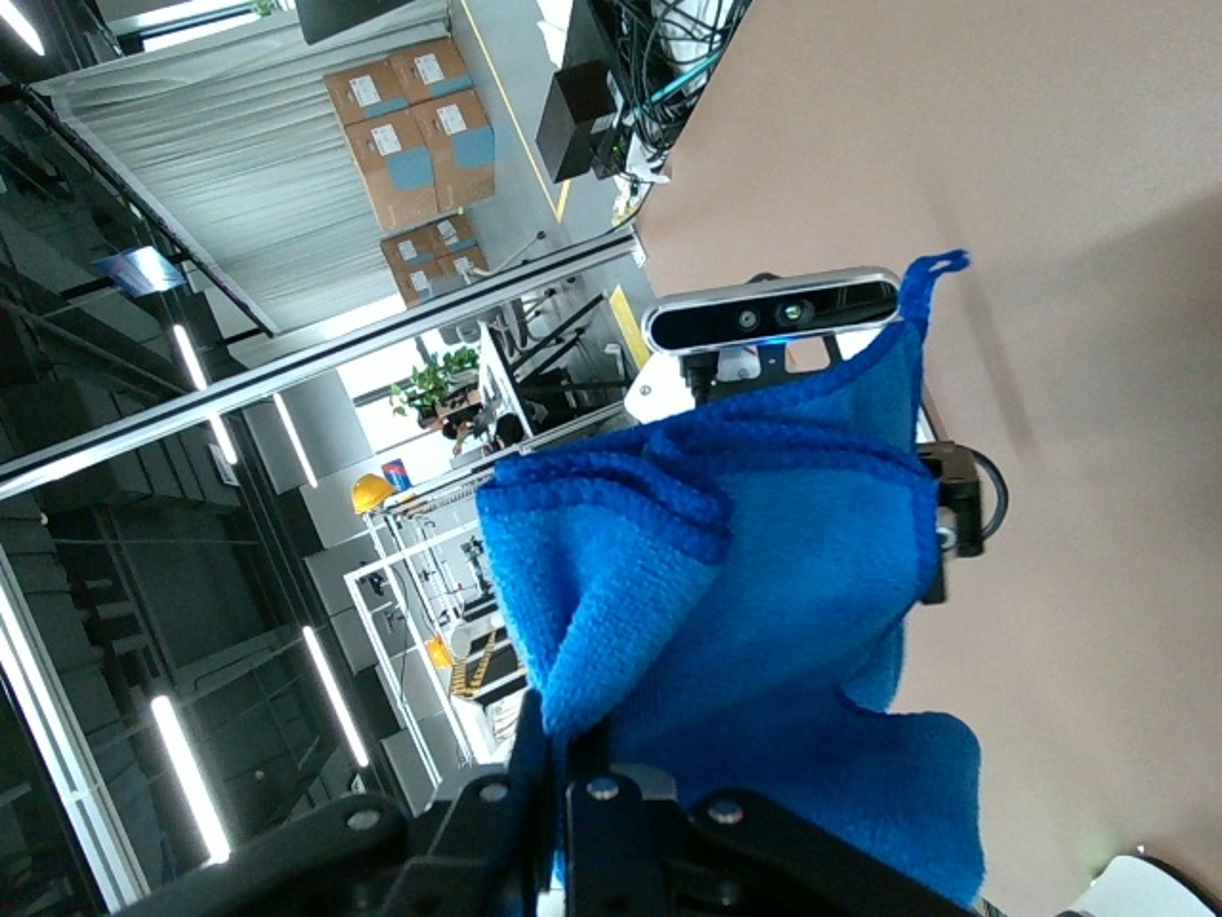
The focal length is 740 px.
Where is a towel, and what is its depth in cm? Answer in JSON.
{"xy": [711, 572], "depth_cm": 13.6}
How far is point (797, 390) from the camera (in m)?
0.153
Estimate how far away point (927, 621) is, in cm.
93.5
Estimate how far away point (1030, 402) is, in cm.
63.1
